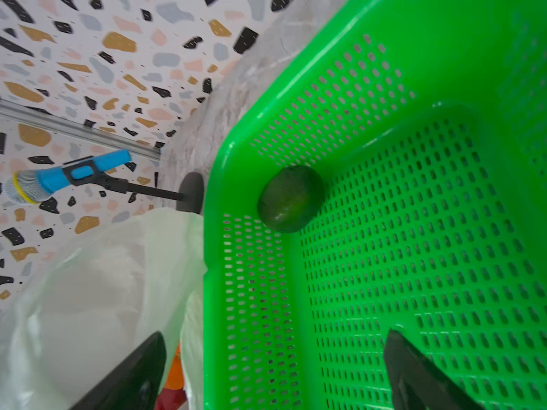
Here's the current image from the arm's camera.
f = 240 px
tcp to the green avocado along the approach axis, how far Answer: 5.7 in
can u tell if the green avocado is left or right of gripper Answer: right
